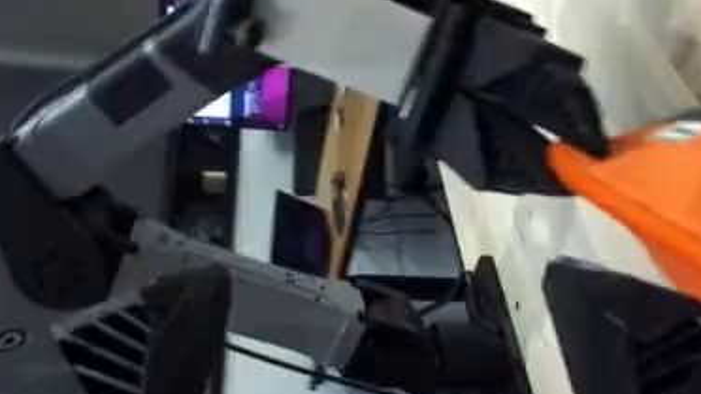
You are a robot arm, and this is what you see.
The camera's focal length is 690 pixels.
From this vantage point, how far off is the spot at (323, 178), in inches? 97.6 in
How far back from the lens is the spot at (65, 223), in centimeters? 48.0 cm
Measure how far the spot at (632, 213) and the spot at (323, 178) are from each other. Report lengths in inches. 87.3 in
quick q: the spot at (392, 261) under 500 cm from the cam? yes
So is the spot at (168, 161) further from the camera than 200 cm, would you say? yes
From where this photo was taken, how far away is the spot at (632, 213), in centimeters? 27.1 cm
